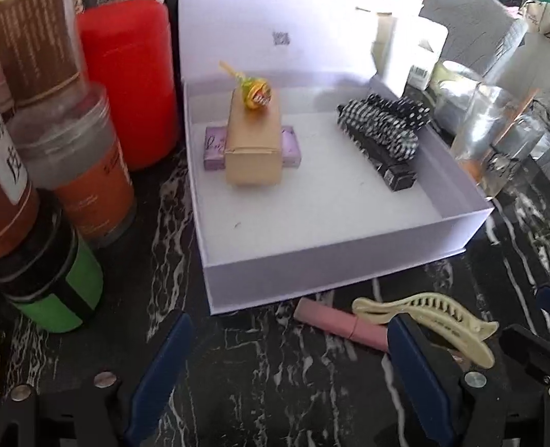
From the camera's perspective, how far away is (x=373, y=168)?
0.305 m

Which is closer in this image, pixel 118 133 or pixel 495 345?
pixel 495 345

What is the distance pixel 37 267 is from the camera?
0.136m

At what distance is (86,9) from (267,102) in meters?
0.220

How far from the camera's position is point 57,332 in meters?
0.174

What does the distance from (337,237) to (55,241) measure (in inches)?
7.90

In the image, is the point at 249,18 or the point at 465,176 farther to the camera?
the point at 249,18

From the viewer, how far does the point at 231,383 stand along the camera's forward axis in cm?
17.6

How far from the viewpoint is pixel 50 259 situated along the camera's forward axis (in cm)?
14.4

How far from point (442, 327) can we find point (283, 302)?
0.371 ft

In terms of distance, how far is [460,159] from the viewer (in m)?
0.281

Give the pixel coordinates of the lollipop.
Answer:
(256, 95)

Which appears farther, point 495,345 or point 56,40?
point 495,345

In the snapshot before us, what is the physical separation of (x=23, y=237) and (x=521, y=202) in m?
0.476

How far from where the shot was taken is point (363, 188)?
285 millimetres

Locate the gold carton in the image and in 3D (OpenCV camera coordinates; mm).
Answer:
(252,144), at (-17, -58, 228)

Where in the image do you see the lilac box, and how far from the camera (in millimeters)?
(339,252), 187 millimeters

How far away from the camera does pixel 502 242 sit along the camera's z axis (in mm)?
262

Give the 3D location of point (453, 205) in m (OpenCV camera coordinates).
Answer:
(0.160, -0.017, 0.253)

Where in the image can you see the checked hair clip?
[383,123]

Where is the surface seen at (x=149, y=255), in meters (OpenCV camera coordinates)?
(-0.097, 0.024, 0.229)
